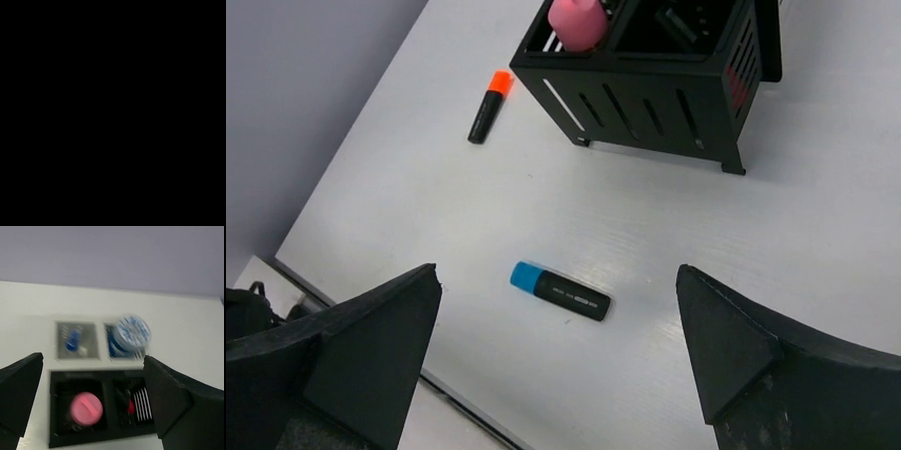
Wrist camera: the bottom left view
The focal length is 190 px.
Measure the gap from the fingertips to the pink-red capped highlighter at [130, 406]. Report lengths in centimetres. roughly 25.2 cm
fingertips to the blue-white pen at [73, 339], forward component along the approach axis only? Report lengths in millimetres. 116 mm along the approach axis.
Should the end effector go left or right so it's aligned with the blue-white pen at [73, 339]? I'd say left.
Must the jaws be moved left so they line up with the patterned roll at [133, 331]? No.
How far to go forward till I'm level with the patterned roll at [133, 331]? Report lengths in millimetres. Approximately 134 mm.
